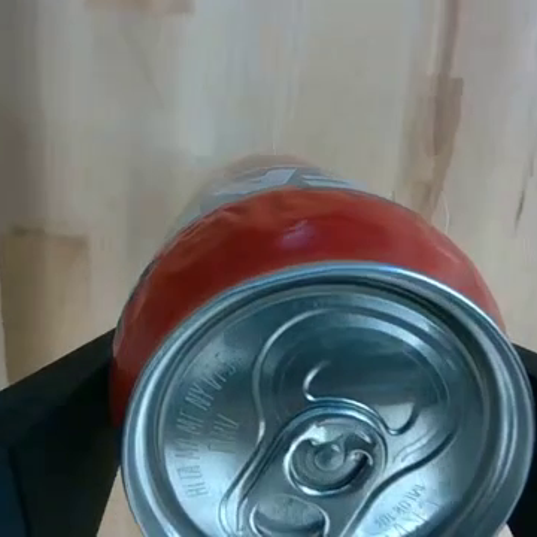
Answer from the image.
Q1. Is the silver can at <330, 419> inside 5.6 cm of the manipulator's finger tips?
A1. Yes

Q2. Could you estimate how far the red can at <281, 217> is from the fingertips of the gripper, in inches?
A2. 1.7

